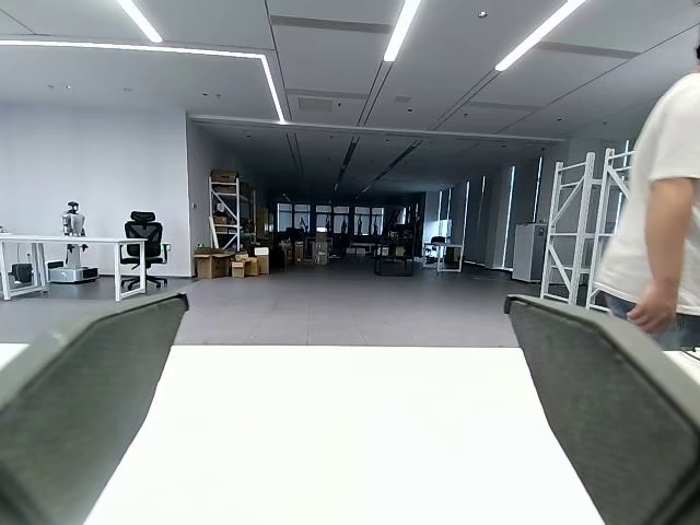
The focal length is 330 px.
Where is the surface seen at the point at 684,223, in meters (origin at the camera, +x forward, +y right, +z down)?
(0.702, 0.718, -0.123)

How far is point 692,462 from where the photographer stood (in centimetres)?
4.4

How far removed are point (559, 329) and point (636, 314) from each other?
905 millimetres

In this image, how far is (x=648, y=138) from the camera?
0.805 metres

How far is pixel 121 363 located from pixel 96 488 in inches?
0.90

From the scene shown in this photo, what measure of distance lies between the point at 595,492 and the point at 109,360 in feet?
0.320

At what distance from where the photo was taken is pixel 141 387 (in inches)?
3.06

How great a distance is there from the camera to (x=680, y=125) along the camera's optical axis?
28.03 inches

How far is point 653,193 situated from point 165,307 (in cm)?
101.5

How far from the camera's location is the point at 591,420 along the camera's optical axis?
0.210 feet

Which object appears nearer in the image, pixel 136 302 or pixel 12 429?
pixel 12 429

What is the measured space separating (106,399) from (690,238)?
42.26 inches

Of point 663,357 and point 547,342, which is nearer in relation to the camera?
point 663,357

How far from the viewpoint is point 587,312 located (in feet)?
0.227

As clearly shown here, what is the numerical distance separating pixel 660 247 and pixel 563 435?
2.986 feet

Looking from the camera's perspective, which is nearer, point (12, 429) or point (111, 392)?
point (12, 429)

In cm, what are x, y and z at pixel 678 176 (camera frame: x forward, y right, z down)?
(71.0, 71.5, -22.7)

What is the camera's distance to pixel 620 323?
0.062m

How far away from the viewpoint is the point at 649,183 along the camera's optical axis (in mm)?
794

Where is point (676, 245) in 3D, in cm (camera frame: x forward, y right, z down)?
(70.4, 70.1, -7.7)

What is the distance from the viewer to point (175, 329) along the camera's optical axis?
0.093 m
